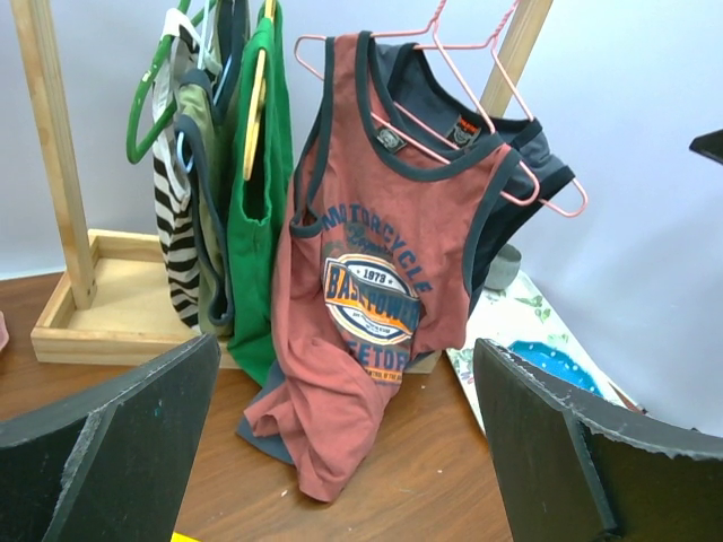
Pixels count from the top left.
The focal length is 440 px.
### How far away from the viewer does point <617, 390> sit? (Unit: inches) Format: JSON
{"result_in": 33.5}

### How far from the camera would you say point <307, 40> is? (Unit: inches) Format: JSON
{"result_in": 28.1}

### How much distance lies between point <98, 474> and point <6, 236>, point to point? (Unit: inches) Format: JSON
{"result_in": 29.8}

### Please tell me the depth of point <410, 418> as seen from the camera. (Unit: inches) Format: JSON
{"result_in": 25.8}

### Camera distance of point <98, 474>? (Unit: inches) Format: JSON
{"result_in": 3.2}

